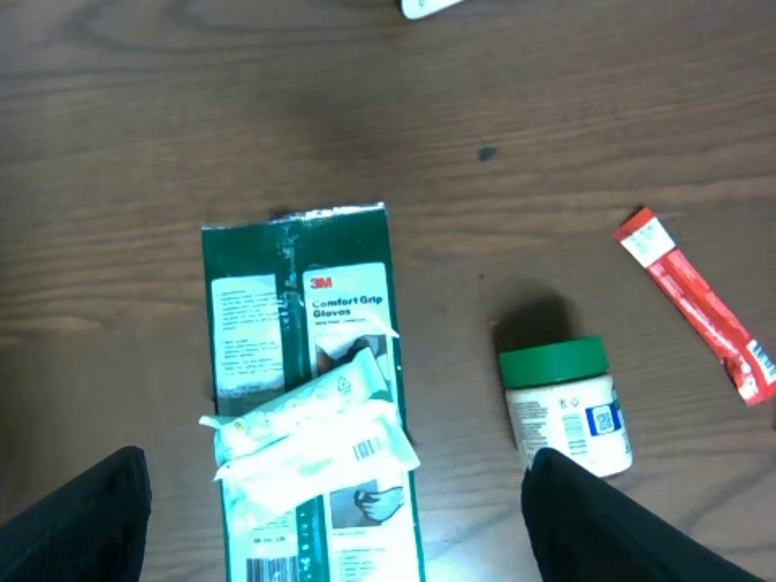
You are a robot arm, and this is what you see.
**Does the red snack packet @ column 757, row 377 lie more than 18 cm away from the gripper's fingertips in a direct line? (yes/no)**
yes

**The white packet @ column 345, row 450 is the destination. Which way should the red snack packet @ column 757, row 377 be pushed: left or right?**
left

